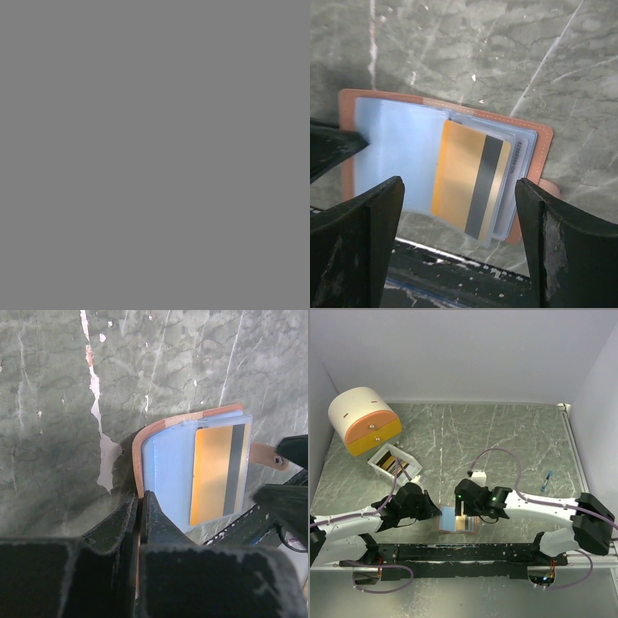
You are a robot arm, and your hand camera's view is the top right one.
Question: What distance lies between the card at 464,176 and the tips of the gripper? Give it in centimeters.
Answer: Measured from the fingertips, the card at 464,176 is 4.2cm away.

